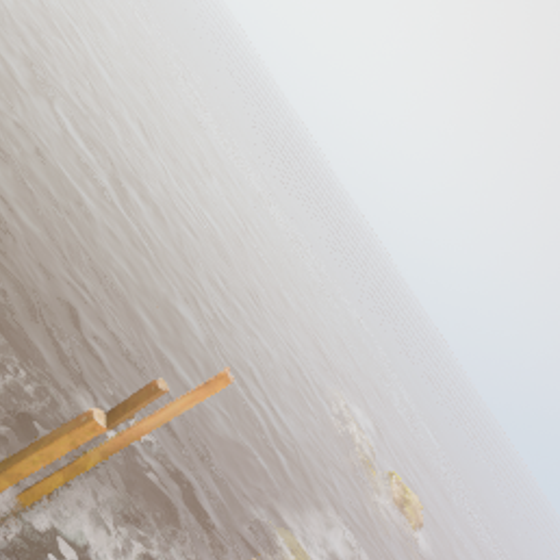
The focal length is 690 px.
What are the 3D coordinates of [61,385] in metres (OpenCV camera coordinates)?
(-6.23, 3.20, 21.59)

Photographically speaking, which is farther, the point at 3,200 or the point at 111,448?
the point at 3,200

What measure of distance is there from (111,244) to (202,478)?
12177mm

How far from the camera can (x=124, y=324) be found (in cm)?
2836

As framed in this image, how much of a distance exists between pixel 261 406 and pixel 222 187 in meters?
35.5

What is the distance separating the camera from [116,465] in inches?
836

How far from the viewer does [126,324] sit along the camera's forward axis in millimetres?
28547

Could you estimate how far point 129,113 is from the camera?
52.4m

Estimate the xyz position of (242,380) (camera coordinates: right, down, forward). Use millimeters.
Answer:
(-1760, 5406, 36851)

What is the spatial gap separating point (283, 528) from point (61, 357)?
37.5 feet

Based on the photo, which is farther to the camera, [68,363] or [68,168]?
[68,168]

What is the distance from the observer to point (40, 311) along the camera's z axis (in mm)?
23318

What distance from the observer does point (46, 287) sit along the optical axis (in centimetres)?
2473

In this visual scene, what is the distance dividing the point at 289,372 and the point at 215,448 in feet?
62.6

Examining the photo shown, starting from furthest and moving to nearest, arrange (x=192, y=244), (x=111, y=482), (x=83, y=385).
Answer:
(x=192, y=244), (x=83, y=385), (x=111, y=482)

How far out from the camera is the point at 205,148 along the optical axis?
243ft

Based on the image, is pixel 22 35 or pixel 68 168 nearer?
pixel 68 168

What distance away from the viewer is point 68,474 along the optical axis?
49.6 ft

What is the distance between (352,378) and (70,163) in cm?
4078

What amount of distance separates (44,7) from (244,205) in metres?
29.0

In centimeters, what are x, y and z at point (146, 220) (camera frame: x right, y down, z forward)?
(-690, -306, 3980)

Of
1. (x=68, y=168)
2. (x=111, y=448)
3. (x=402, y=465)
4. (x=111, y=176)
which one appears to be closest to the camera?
(x=111, y=448)

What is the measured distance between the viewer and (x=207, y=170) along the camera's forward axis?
67118 mm
